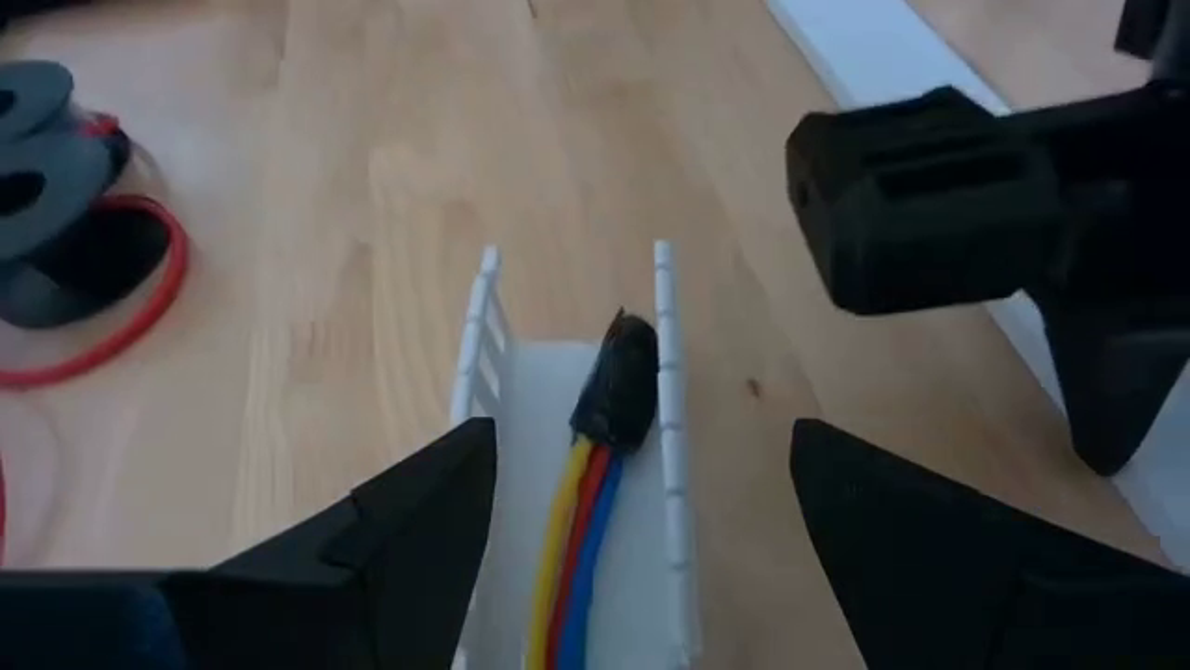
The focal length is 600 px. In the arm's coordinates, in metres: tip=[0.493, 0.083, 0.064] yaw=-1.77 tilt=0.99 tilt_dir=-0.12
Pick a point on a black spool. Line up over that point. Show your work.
Black spool: at (51, 160)
Going straight down, the gripper lands at: (666, 546)
Offset right in the image: about -0.215 m
Offset up in the image: about 0.134 m
Image right, in the arm's axes = (cos(yaw), sin(yaw)) = (cos(-1.77), sin(-1.77)) = (-0.198, -0.980)
Image up, in the arm's axes = (-sin(yaw), cos(yaw)) = (0.980, -0.198)
Move = offset right * image right + offset up * image up = -0.215 * (-0.198, -0.980) + 0.134 * (0.980, -0.198) = (0.174, 0.184) m
Target = tip + move = (0.493, 0.083) + (0.174, 0.184) = (0.667, 0.267) m
Length of the move = sqrt(0.174^2 + 0.184^2) = 0.253 m
Lined up before the move (within 0.02 m)? 0.253 >= 0.02, so no
